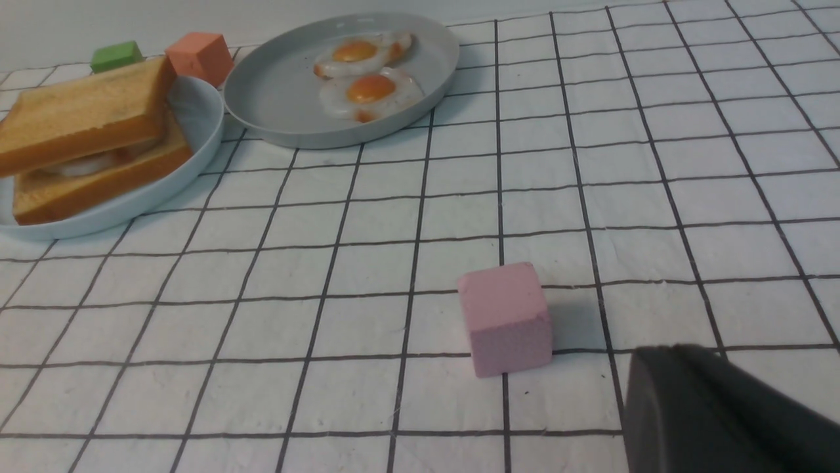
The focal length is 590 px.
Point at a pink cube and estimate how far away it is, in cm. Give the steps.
Location: (503, 299)
Endpoints: (496, 267), (517, 370)
Size in the image = √((517 - 496)² + (370 - 267)²) = 105 px
Real size ≈ 4.7 cm
Distance = focal length · real size / size in the image = 590 · 4.7 / 105 = 26.4 cm
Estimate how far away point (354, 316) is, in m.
0.309
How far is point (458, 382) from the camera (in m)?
0.272
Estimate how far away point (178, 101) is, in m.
0.482
